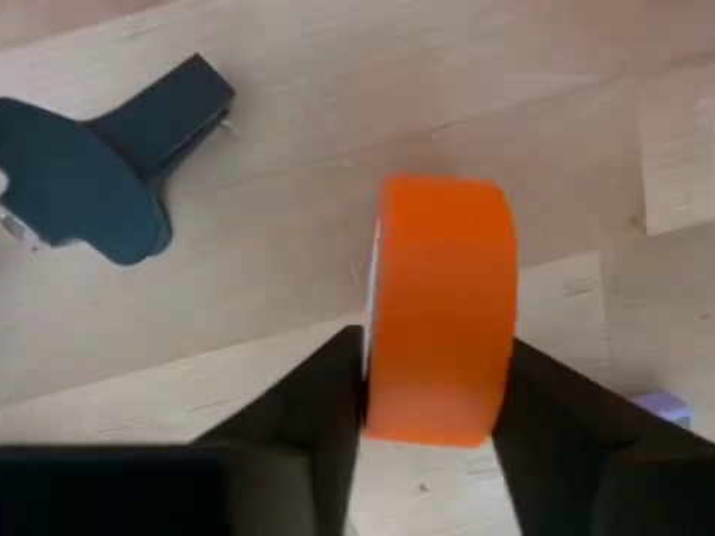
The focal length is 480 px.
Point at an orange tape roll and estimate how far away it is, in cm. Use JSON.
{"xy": [441, 304], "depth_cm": 8.0}
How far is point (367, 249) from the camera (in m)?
0.139
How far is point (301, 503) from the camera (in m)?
0.054
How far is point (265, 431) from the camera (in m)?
0.060
